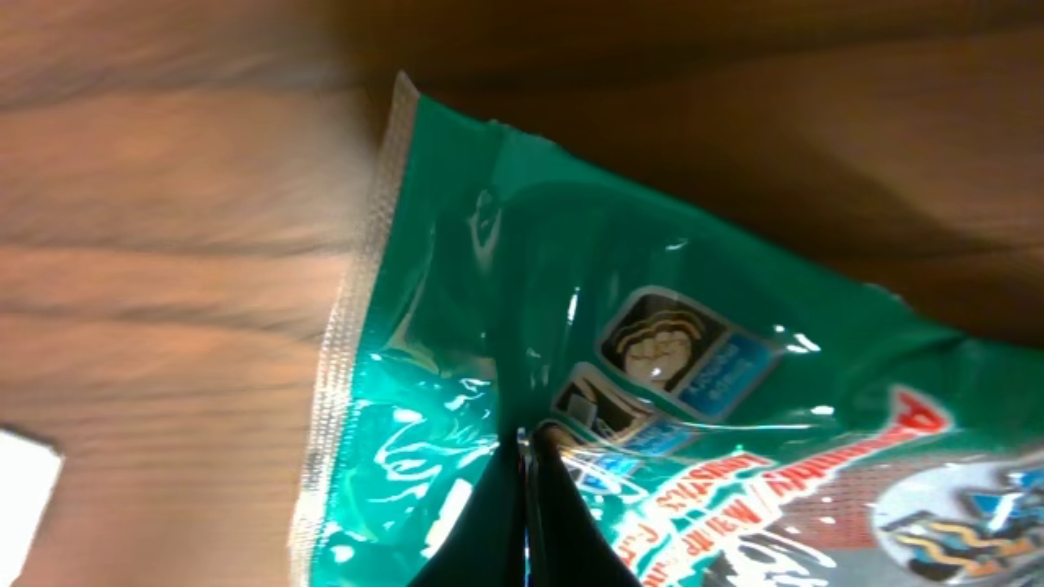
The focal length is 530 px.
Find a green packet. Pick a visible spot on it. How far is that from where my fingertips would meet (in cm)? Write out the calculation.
Where the fingertips would meet: at (516, 485), depth ≈ 9.5 cm
Green packet: at (800, 432), depth ≈ 9.1 cm
Ahead = object depth - fingertip depth = 9.1 - 9.5 = -0.4 cm
Right of the fingertips ≈ 4.9 cm
Down from the fingertips ≈ -1.0 cm
Straight-line distance = √(ahead² + right² + down²) = √((-0.4)² + 4.9² + (-1.0)²) = 5.0 cm
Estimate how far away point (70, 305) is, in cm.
8.9
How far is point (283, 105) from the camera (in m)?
0.066
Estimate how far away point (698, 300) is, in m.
0.079
